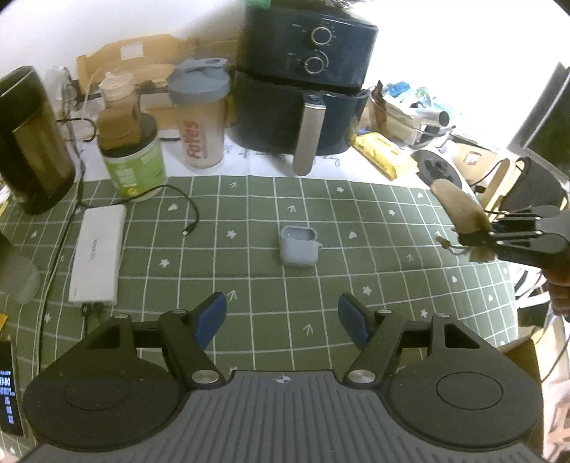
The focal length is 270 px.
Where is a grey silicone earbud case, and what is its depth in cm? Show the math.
Pixel: (298, 248)
Opposite edges: (279, 246), (321, 246)
Size in the image = 321 - 279 = 42 px
Actual size: about 6.0 cm
Depth = focal length * actual size / size in the image = 270 * 6.0 / 42 = 38.6 cm
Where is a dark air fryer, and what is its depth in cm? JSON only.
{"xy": [306, 82], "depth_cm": 39.5}
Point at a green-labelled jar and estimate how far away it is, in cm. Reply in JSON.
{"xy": [137, 164], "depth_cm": 34.0}
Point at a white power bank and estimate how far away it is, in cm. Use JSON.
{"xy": [98, 255], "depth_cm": 31.5}
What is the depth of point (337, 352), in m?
0.321
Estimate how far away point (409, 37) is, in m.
0.563
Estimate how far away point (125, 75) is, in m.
0.278
